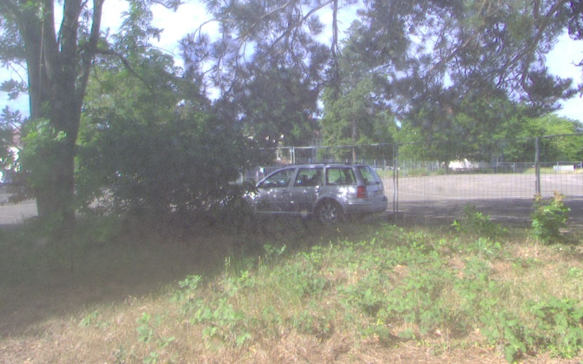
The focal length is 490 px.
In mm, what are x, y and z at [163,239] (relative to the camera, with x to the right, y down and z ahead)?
(-2324, 999, 8954)

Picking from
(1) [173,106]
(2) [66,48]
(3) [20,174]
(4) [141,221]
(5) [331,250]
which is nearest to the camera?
(3) [20,174]

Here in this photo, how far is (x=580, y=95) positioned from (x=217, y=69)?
7.24 m

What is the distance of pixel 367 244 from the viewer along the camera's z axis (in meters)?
6.37

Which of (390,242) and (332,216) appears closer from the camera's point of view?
(390,242)

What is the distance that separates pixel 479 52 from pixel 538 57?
4.25 feet

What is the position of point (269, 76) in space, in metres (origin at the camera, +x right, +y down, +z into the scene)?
(-0.38, -1.77, 8.50)

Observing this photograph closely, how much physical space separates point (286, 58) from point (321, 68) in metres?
0.75

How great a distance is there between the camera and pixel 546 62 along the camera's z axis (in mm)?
11370

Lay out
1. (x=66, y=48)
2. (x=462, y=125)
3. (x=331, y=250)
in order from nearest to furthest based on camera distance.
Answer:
1. (x=331, y=250)
2. (x=66, y=48)
3. (x=462, y=125)

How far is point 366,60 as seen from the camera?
1168cm

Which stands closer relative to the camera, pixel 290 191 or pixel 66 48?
pixel 66 48

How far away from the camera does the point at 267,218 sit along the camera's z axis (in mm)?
10318

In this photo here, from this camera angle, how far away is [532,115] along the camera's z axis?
481 inches

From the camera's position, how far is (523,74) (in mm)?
11162

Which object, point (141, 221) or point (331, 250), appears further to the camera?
point (141, 221)

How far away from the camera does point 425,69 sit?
12398 mm

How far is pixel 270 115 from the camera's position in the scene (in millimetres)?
8655

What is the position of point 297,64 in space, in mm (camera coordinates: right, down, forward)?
(115, -2040, 8836)

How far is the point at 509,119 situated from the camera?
40.2 ft

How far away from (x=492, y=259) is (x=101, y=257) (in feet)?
18.1

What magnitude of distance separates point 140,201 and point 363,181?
196 inches

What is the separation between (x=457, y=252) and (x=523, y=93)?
683 cm
